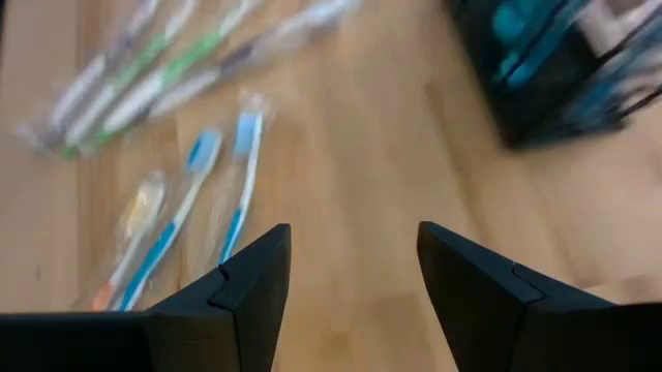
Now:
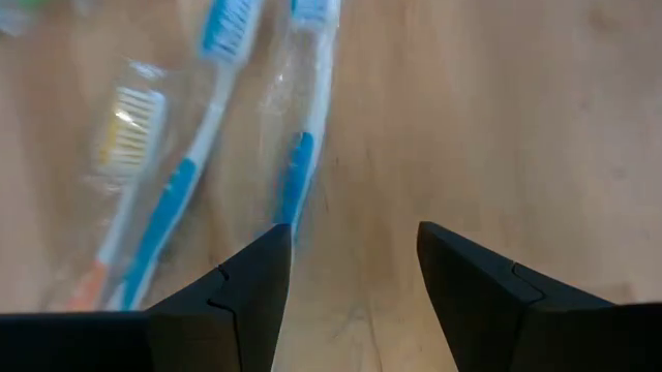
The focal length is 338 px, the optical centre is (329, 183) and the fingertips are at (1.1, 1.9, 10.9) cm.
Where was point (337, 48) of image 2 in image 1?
[258, 164]
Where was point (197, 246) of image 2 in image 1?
[170, 275]
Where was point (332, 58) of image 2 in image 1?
[255, 169]
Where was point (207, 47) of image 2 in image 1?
[190, 163]
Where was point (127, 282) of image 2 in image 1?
[125, 295]
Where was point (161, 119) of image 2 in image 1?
[160, 201]
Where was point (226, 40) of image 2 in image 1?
[200, 160]
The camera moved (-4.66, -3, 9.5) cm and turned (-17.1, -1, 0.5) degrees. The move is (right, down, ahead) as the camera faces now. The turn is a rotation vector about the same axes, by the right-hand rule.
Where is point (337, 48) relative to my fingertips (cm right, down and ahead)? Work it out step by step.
In image 1: (258, 164)
Lens distortion: small
With the camera's turn undone = (258, 164) rotated by (17.1, 1, -0.5) degrees = (259, 59)
Disparity in x = 259 - 337 = -78 px
Pixels from centre = 259 - 329 = -70 px
Depth = (focal length × move right - pixels from centre × move ahead) / disparity = (338 × (-4.66) - (-70) × 9.5) / (-78) = (-1575.08 - (-665)) / (-78) = -910.08 / (-78) = 11.7 cm
Right of the camera = (x - centre x) × depth / focal length = (337 - 329) × 11.7 / 338 = 0.3 cm
Down from the camera = (y - centre y) × depth / focal length = (48 - 183) × 11.7 / 338 = -4.7 cm
From the fingertips = (right, down, depth) - fingertips = (0.3, -4.7, 11.7) - (1.1, 1.9, 10.9) = (-0.8, -6.6, 0.8) cm
Between the fingers? no
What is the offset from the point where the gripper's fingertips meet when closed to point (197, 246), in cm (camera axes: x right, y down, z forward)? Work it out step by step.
In image 1: (170, 275)
Lens distortion: small
With the camera's turn undone = (170, 275) rotated by (17.1, 1, -0.5) degrees = (183, 173)
Disparity in y = 173 - 246 = -73 px
Pixels from centre = 173 - 183 = -10 px
Depth = (focal length × move down - pixels from centre × move ahead) / disparity = (338 × (-3) - (-10) × 9.5) / (-73) = (-1014 - (-95)) / (-73) = -919 / (-73) = 12.6 cm
Right of the camera = (x - centre x) × depth / focal length = (197 - 329) × 12.6 / 338 = -4.9 cm
Down from the camera = (y - centre y) × depth / focal length = (246 - 183) × 12.6 / 338 = 2.3 cm
From the fingertips = (right, down, depth) - fingertips = (-4.9, 2.3, 12.6) - (1.1, 1.9, 10.9) = (-6.0, 0.4, 1.7) cm
Between the fingers? no
